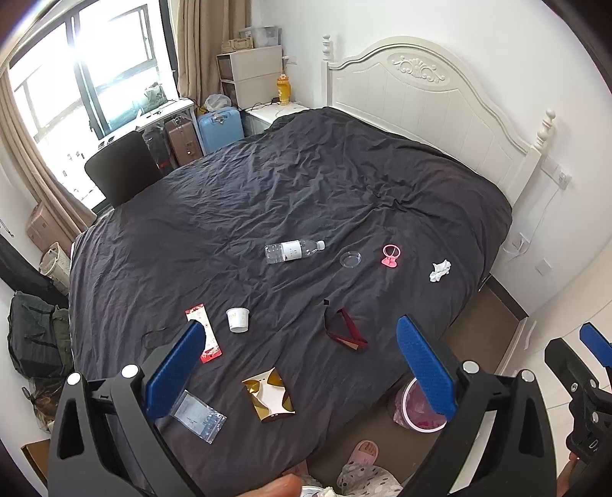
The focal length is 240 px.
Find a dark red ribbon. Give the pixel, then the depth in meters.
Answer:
(352, 327), 0.631 meters

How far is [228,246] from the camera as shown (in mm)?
883

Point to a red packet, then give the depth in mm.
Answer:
(211, 347), 646 mm

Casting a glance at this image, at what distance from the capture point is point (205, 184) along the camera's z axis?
113.7cm

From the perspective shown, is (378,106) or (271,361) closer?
(271,361)

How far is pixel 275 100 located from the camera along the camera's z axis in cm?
190.4

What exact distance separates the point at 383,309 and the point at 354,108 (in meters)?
1.392

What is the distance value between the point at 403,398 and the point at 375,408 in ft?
0.878

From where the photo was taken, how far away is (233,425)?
50.4 centimetres

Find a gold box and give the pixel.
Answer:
(270,394)

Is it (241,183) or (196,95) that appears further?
(196,95)

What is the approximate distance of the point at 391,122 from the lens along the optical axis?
3.999ft

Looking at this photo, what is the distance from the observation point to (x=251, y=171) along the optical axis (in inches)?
46.29

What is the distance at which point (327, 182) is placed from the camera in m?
1.086

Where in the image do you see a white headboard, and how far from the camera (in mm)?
(428, 99), 919 mm

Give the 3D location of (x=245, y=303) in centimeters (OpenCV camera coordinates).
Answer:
(-19.3, 15.1, 73.3)

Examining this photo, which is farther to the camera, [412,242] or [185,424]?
[412,242]

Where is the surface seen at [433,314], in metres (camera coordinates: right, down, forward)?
(0.420, 0.189, 0.675)

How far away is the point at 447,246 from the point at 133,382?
3.186 ft

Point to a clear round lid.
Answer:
(351, 259)

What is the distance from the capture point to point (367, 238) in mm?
871

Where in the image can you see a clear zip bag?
[197,415]

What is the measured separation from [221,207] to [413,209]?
0.847 m
